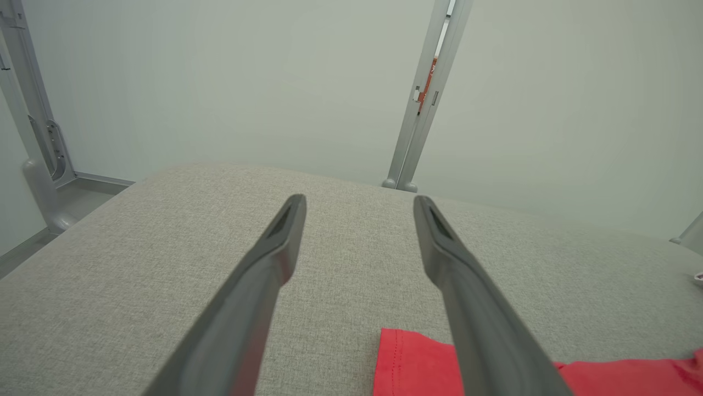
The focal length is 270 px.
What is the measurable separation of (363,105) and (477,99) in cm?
28.7

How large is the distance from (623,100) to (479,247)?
66.4cm

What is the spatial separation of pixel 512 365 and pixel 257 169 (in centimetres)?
45.1

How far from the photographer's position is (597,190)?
76.9cm

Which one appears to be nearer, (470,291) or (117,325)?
(470,291)

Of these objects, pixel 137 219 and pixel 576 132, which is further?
pixel 576 132

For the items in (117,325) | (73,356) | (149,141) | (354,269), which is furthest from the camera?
(149,141)

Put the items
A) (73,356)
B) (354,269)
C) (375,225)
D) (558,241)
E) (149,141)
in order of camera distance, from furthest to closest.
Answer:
(149,141), (558,241), (375,225), (354,269), (73,356)

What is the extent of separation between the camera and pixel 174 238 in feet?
0.94

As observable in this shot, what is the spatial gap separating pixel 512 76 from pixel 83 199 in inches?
51.14

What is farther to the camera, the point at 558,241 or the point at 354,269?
the point at 558,241

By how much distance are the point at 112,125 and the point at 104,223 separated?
647 millimetres

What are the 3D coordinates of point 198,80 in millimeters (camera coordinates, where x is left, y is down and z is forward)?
(397, -280, 681)

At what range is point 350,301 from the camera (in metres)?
0.25

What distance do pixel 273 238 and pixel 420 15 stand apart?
67.6 cm

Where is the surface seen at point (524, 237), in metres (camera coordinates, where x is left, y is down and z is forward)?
(-0.262, 0.074, 0.402)

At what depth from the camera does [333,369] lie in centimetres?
20.2

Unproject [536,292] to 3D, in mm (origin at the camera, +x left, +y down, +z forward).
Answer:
(-212, 119, 302)

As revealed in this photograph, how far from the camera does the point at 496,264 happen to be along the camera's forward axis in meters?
0.33

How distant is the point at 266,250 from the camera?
0.260 feet

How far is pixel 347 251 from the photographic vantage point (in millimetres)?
308

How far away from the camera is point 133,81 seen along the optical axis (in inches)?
27.04

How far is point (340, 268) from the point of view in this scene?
28.5 cm
